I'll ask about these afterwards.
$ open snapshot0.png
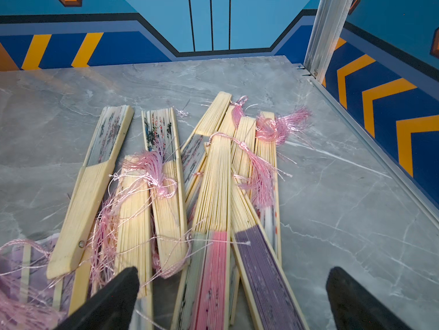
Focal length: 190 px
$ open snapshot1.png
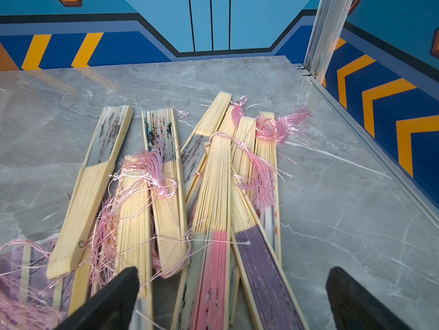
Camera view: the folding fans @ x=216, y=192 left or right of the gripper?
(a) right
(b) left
b
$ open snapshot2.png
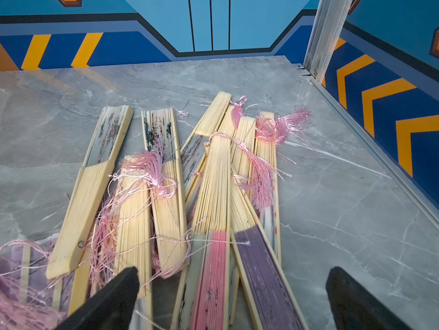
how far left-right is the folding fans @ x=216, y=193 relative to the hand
1.7 cm left
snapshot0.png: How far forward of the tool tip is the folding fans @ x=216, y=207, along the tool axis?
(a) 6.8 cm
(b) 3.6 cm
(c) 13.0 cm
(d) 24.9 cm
a
